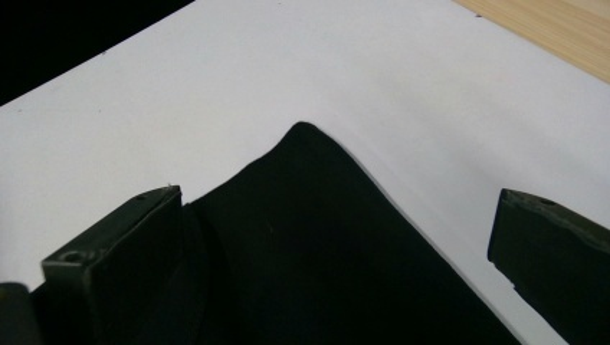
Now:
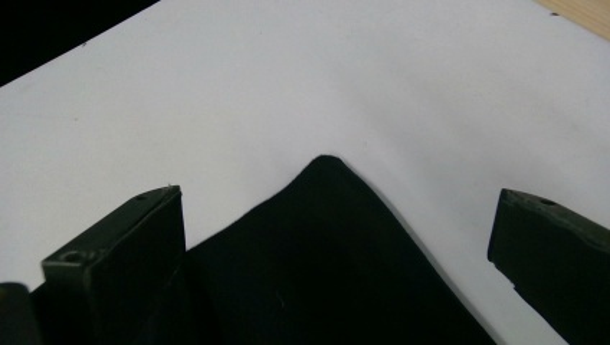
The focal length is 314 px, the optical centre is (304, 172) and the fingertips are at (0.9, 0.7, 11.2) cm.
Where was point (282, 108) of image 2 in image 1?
[269, 92]
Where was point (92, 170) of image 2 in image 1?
[114, 150]
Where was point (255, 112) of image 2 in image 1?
[247, 97]
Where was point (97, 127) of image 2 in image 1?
[117, 116]
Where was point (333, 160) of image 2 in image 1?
[310, 126]
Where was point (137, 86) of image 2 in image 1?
[150, 84]
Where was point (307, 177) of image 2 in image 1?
[289, 140]
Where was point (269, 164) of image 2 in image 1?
[258, 135]
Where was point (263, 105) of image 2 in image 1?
[254, 92]
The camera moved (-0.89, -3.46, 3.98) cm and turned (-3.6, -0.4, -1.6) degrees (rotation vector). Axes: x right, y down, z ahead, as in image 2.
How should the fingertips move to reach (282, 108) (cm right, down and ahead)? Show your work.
In image 1: (269, 92)
Lens distortion: small
Without the rotation = (269, 92) rotated by (3.6, 0.4, 1.6) degrees = (273, 70)
Parallax in y = 70 - 108 = -38 px
Pixels from centre = 70 - 172 = -102 px
Depth = (focal length × move down - pixels from centre × move ahead) / parallax = (314 × (-3.46) - (-102) × 3.98) / (-38) = (-1086.44 - (-405.96)) / (-38) = -680.48 / (-38) = 17.9 cm
Right of the camera = (x - centre x) × depth / focal length = (282 - 304) × 17.9 / 314 = -1.3 cm
Down from the camera = (y - centre y) × depth / focal length = (108 - 172) × 17.9 / 314 = -3.6 cm
Offset = (right, down, depth) - fingertips = (-1.3, -3.6, 17.9) - (0.9, 0.7, 11.2) = (-2.2, -4.3, 6.7) cm
Between the fingers? no
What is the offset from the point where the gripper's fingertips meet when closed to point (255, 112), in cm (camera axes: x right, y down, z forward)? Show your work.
In image 1: (247, 97)
Lens distortion: small
Without the rotation = (247, 97) rotated by (3.6, 0.4, 1.6) degrees = (251, 74)
Parallax in y = 74 - 112 = -38 px
Pixels from centre = 74 - 172 = -98 px
Depth = (focal length × move down - pixels from centre × move ahead) / parallax = (314 × (-3.46) - (-98) × 3.98) / (-38) = (-1086.44 - (-390.04)) / (-38) = -696.4 / (-38) = 18.3 cm
Right of the camera = (x - centre x) × depth / focal length = (255 - 304) × 18.3 / 314 = -2.9 cm
Down from the camera = (y - centre y) × depth / focal length = (112 - 172) × 18.3 / 314 = -3.5 cm
Offset = (right, down, depth) - fingertips = (-2.9, -3.5, 18.3) - (0.9, 0.7, 11.2) = (-3.8, -4.2, 7.1) cm
Between the fingers? no
